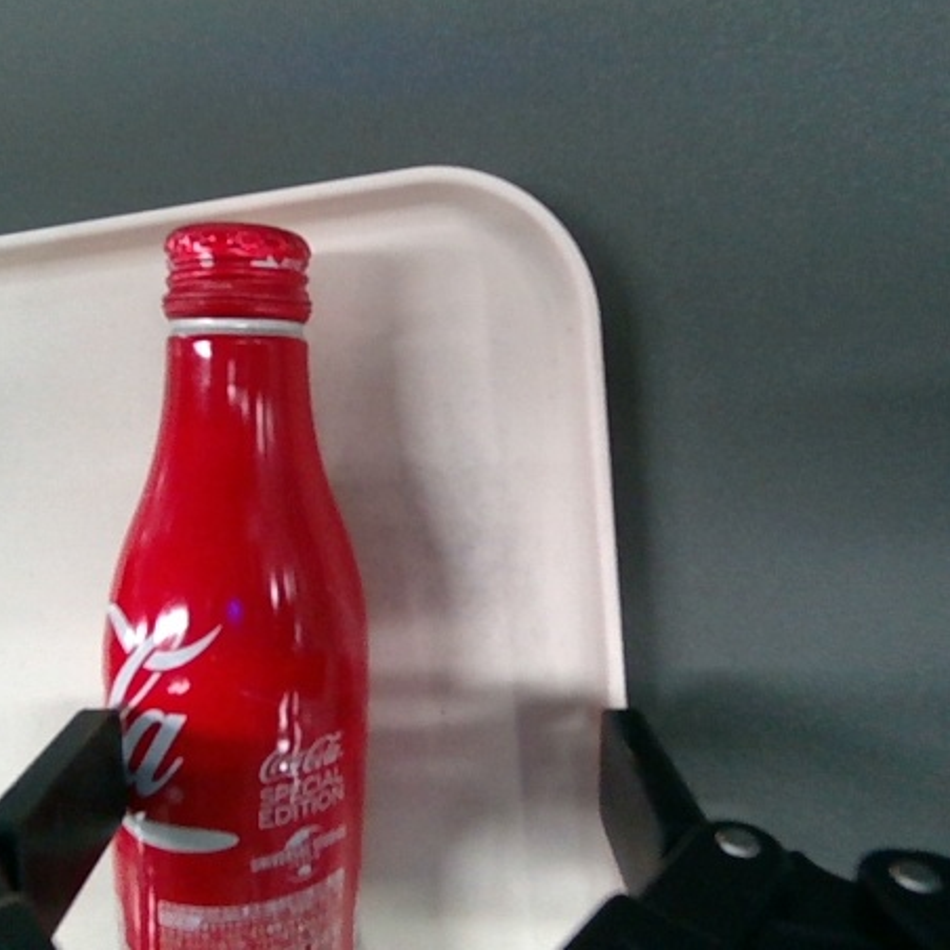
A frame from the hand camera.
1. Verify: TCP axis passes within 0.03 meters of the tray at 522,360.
nope
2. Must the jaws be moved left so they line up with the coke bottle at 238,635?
yep
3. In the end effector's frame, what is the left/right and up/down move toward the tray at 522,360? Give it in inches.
1.4 right, then 2.7 up
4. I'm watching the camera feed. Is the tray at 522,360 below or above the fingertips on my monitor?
above
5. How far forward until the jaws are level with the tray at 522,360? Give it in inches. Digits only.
1.3
